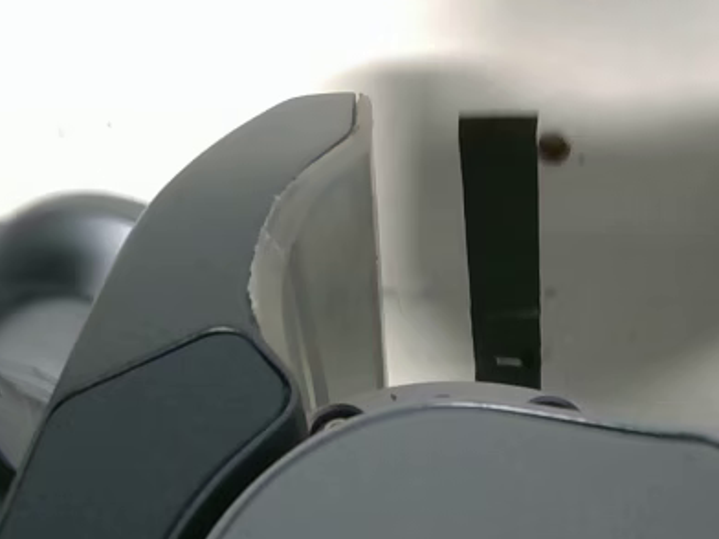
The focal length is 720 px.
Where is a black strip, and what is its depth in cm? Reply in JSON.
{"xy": [497, 147], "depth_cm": 18.8}
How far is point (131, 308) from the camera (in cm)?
7.8
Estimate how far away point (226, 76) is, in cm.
19.3
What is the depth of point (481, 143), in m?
0.188
